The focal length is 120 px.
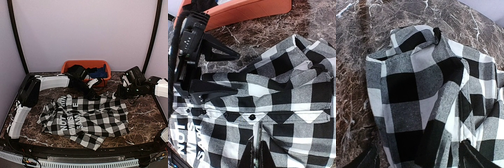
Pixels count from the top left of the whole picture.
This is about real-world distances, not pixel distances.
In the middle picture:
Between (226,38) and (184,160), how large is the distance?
0.472 m

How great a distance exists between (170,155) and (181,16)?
0.586 metres

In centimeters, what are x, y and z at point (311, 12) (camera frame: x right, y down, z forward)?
(13.4, -16.2, 22.7)

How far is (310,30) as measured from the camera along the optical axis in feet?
0.742

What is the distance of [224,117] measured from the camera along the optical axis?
0.941ft

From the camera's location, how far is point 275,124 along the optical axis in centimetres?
23.1

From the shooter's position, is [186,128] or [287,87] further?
[186,128]

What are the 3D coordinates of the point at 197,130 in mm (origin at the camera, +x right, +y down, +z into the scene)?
(-148, 125, 295)

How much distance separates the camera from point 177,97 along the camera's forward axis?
0.333m

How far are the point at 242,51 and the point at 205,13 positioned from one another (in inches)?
7.06

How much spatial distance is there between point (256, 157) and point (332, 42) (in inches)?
9.58

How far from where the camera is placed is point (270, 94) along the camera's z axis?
9.53 inches

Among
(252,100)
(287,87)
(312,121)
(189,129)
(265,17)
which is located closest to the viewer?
(287,87)

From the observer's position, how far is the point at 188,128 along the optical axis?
321 mm

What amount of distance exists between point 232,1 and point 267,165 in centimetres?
24.7

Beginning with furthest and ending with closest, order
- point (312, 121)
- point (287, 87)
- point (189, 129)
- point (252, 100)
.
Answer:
point (189, 129)
point (252, 100)
point (312, 121)
point (287, 87)

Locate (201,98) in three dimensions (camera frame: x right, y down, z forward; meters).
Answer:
(-0.086, 0.024, 0.196)

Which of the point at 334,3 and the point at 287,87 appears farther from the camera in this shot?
the point at 334,3

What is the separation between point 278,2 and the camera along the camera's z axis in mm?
204

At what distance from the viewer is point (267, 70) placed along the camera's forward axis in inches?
10.12

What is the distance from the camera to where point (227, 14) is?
0.840 feet

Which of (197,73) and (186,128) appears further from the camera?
(186,128)
